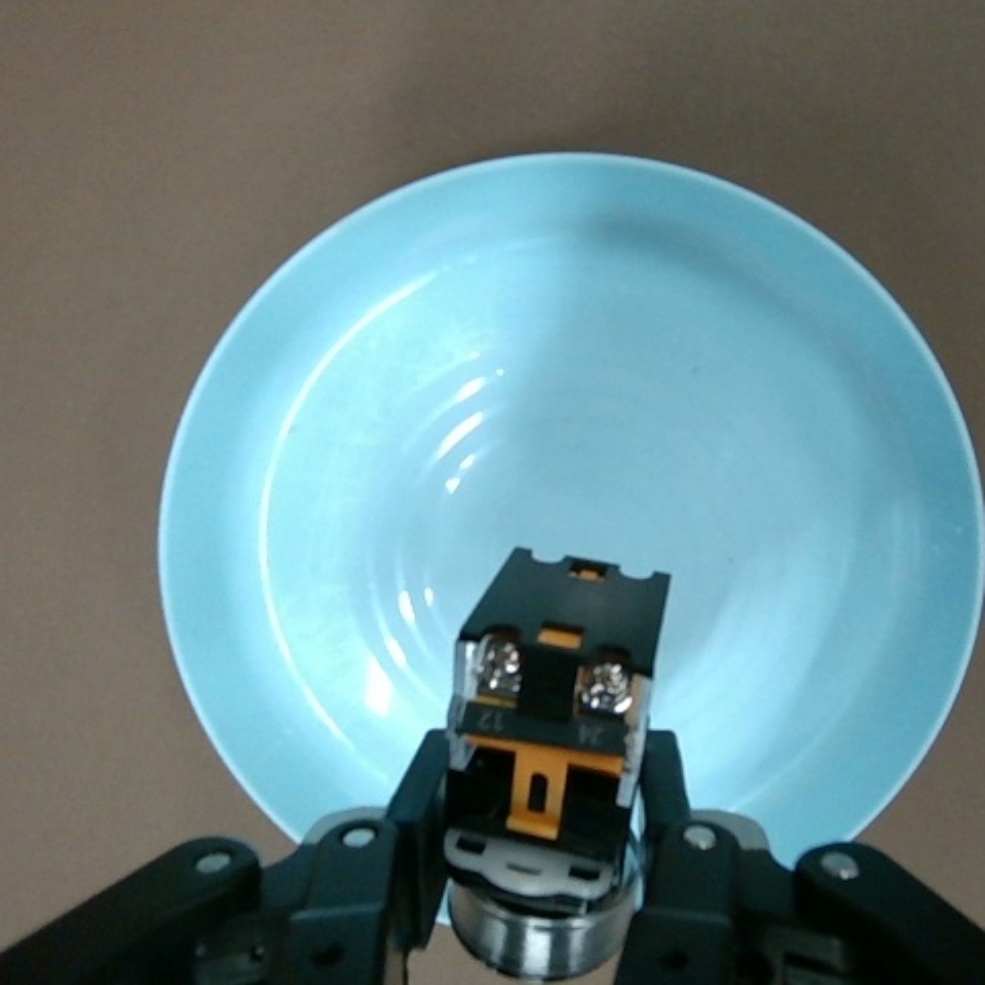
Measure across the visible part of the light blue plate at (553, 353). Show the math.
True span ≈ 18.0 cm
Opposite edges: (167, 481), (982, 522)
Apparent span = sqrt((982 - 167)^2 + (522 - 481)^2) = 816 px
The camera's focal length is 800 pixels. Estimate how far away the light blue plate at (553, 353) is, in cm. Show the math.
Distance = focal length * true span / apparent span = 800 * 18.0 / 816 = 17.6 cm
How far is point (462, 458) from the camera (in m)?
0.18
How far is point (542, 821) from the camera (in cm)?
12.0
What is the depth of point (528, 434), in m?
0.18
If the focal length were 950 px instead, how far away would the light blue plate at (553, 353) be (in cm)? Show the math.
Distance = focal length * true span / apparent span = 950 * 18.0 / 816 = 21.0 cm
